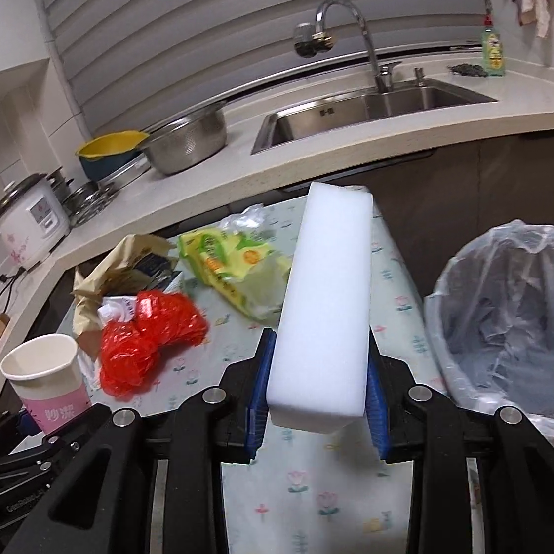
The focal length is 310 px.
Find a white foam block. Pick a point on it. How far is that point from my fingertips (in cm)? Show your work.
Where the fingertips would meet: pixel (320, 346), depth ≈ 12.9 cm
White foam block: pixel (326, 305), depth ≈ 10.0 cm
Forward = object depth - fingertip depth = 10.0 - 12.9 = -2.9 cm
Right of the fingertips ≈ 0.2 cm
Down from the fingertips ≈ -2.2 cm
Straight-line distance = √(forward² + right² + down²) = √((-2.9)² + 0.2² + (-2.2)²) = 3.6 cm
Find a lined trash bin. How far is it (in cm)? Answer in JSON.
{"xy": [538, 325], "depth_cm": 37.7}
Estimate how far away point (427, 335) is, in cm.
26.4
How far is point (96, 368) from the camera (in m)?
0.324
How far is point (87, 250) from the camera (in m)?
0.573
